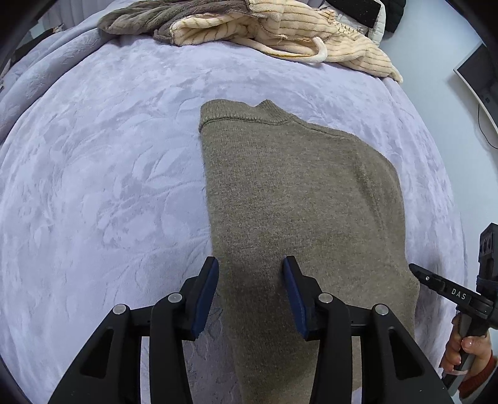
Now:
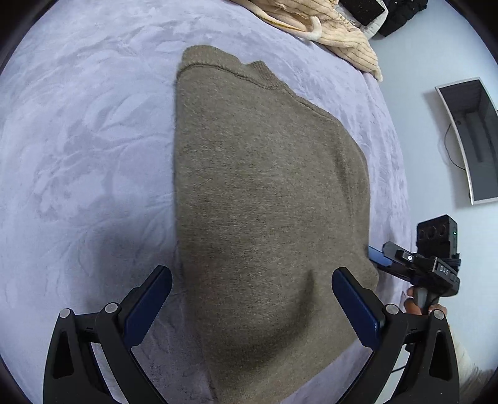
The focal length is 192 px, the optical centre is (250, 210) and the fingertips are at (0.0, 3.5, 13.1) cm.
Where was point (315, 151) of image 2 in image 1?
[332, 172]
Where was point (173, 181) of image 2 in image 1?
[209, 218]
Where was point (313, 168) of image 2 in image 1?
[330, 189]
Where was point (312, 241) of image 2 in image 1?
[332, 258]
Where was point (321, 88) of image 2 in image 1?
[338, 108]
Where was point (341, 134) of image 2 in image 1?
[359, 149]
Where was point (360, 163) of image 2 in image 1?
[384, 173]
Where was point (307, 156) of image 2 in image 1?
[322, 179]
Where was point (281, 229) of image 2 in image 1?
[293, 250]
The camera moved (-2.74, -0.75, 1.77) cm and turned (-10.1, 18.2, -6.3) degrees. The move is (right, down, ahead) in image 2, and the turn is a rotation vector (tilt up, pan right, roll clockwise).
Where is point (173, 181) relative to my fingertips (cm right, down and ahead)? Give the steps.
In image 1: (209, 218)
Lens distortion: too large to triangulate
Estimated depth ≈ 11.8 cm
Right of the camera ≈ -5.0 cm
Down from the camera ≈ -1.9 cm
Offset = (right, down, depth) - fingertips = (-5.0, -1.9, 11.8) - (0.0, 3.5, 13.1) = (-5.0, -5.4, -1.3) cm
Is that point where the fingertips would close? no
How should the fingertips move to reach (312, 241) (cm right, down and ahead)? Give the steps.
In image 1: (332, 258)
Lens distortion: too large to triangulate
Estimated depth ≈ 13.5 cm
Right of the camera ≈ 4.5 cm
Down from the camera ≈ 2.3 cm
Offset = (right, down, depth) - fingertips = (4.5, 2.3, 13.5) - (0.0, 3.5, 13.1) = (4.5, -1.2, 0.4) cm
Is that point where the fingertips would close? maybe
